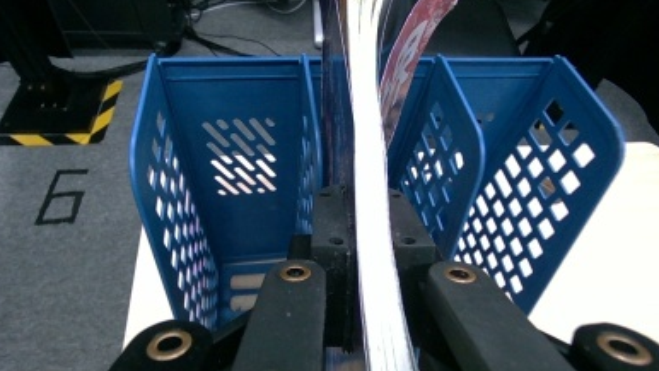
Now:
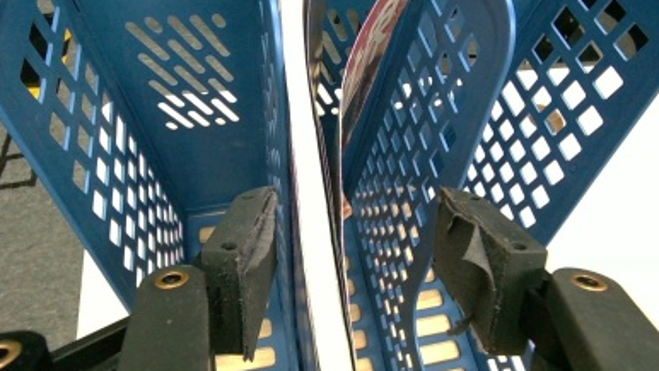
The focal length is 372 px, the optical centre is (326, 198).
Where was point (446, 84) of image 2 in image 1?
[441, 180]
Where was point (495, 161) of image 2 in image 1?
[490, 233]
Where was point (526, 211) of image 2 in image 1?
[515, 278]
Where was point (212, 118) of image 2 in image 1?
[255, 188]
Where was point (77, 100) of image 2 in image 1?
[169, 181]
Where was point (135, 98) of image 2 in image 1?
[198, 172]
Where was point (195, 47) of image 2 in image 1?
[250, 138]
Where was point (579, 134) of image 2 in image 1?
[552, 219]
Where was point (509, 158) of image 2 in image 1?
[501, 232]
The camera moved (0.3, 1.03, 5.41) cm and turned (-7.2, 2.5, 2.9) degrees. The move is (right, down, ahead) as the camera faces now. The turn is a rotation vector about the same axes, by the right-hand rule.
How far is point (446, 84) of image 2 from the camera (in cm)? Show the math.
Match in image 1: (441, 180)
Lens distortion: small
Corrected for the turn = (441, 180) rotated by (7.2, -2.5, -2.9) degrees = (423, 128)
Parallax in y = 128 - 84 = 44 px
Pixels from centre = 128 - 198 = -70 px
Depth = (focal length * move down - pixels from centre * move ahead) / parallax = (372 * 1.03 - (-70) * 5.41) / 44 = (383.16 - (-378.7)) / 44 = 761.86 / 44 = 17.3 cm
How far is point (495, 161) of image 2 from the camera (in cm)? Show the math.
Match in image 1: (490, 233)
Lens distortion: small
Corrected for the turn = (490, 233) rotated by (7.2, -2.5, -2.9) degrees = (471, 178)
Parallax in x = 471 - 495 = -24 px
Pixels from centre = 471 - 326 = 145 px
Depth = (focal length * move right - pixels from centre * move ahead) / parallax = (372 * 0.3 - 145 * 5.41) / (-24) = (111.6 - 784.45) / (-24) = -672.85 / (-24) = 28.0 cm
